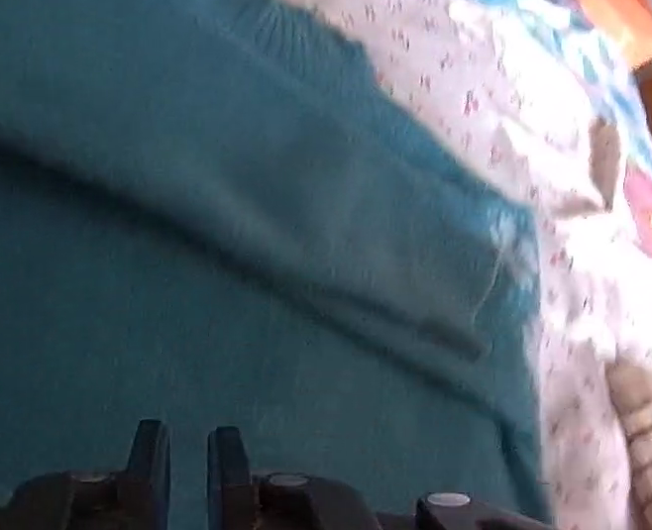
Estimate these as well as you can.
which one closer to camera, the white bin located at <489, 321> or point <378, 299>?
I can't find the white bin in this picture.
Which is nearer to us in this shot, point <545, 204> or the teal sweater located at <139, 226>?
The teal sweater located at <139, 226>.
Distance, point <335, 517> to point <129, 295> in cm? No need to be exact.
18 centimeters.
